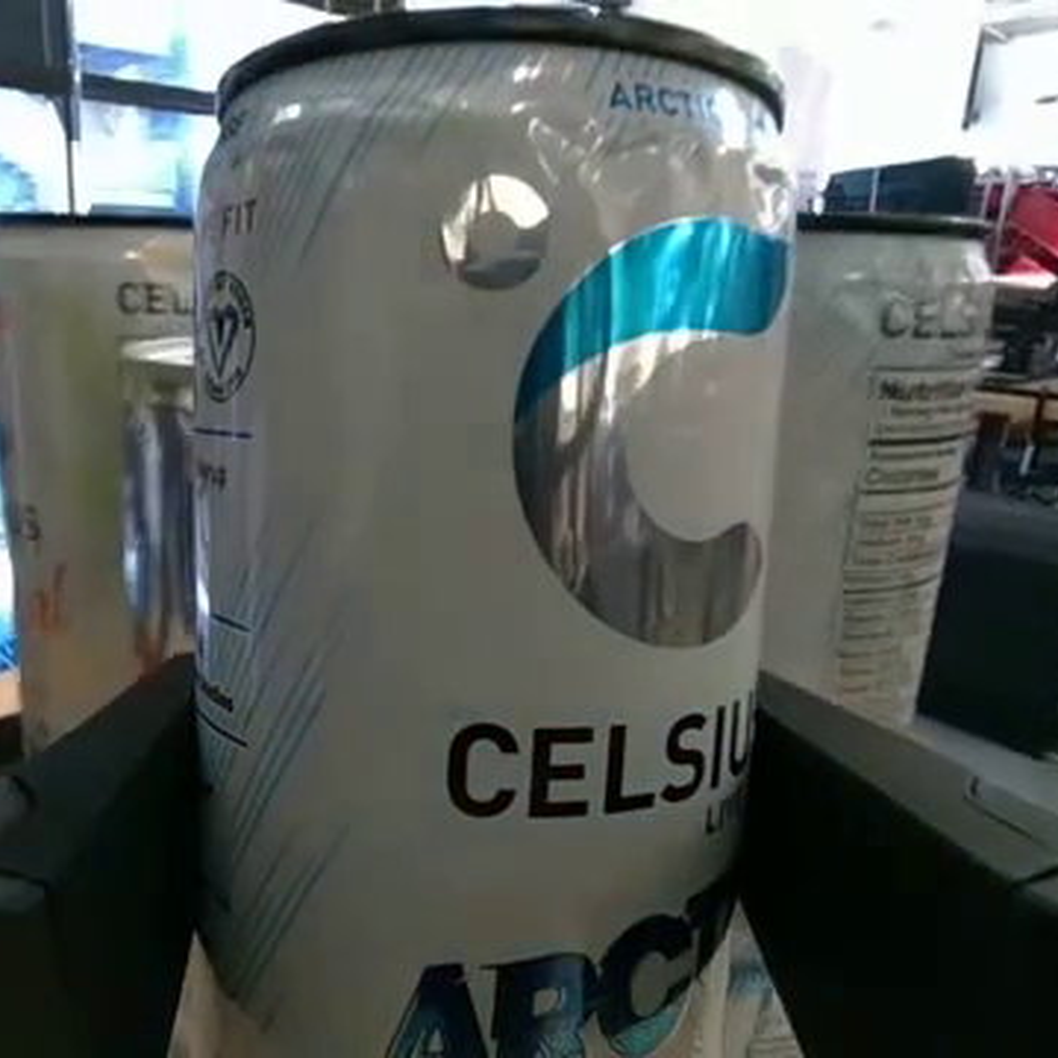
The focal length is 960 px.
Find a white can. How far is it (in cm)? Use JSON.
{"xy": [495, 216], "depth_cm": 6.7}
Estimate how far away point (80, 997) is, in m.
0.066
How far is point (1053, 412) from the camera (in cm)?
265.4
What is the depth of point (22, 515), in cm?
18.7
